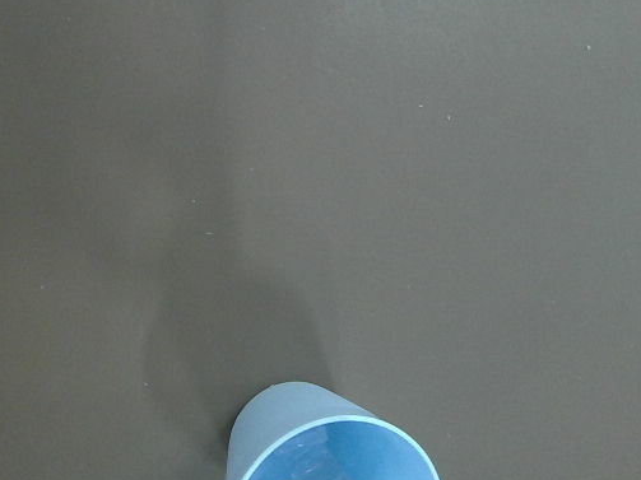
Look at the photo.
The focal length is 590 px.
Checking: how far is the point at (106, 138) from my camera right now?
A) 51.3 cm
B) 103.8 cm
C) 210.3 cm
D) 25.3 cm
D) 25.3 cm
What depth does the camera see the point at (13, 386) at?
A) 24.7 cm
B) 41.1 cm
A) 24.7 cm
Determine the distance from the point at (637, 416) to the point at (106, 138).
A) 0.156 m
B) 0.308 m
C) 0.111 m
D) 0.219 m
B) 0.308 m
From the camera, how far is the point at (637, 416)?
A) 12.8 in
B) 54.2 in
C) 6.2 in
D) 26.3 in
A) 12.8 in
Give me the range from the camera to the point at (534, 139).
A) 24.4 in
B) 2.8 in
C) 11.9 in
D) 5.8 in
C) 11.9 in
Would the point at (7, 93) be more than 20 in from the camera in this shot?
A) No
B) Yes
A) No
